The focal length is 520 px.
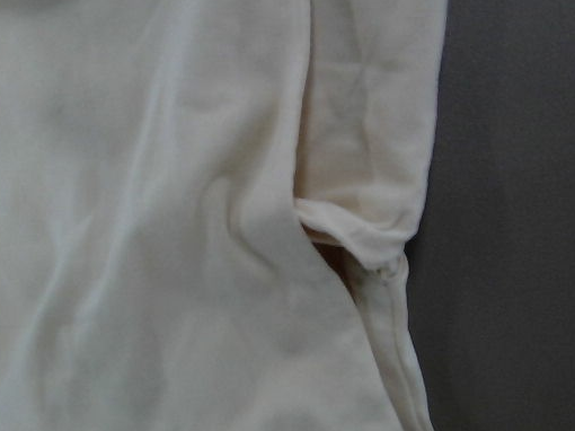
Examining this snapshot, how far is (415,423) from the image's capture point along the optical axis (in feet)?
0.504

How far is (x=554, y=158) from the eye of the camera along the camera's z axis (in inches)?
5.72

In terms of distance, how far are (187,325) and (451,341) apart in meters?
0.082

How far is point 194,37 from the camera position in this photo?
168mm

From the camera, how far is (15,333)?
0.184m

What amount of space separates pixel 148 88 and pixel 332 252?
0.266 feet

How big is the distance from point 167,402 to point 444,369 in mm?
89

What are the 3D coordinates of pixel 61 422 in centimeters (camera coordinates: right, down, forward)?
(-7.8, 7.2, 18.2)

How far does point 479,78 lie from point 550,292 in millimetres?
64

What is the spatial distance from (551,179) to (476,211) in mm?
22

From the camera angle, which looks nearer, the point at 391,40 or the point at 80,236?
the point at 391,40

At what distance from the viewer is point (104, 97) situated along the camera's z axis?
17.6 cm

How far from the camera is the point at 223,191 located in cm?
16.6

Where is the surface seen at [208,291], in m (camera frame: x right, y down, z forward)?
(-0.026, 0.025, 0.169)

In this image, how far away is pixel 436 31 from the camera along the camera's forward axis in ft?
0.491

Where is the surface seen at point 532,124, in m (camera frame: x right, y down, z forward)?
(0.069, -0.026, 0.146)

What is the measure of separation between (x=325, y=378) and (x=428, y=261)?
0.156 ft

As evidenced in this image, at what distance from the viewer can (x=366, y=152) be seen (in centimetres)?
15.6

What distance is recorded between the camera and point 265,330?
16.5 centimetres

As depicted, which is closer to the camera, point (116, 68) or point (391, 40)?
point (391, 40)

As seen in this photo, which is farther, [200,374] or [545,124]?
[200,374]
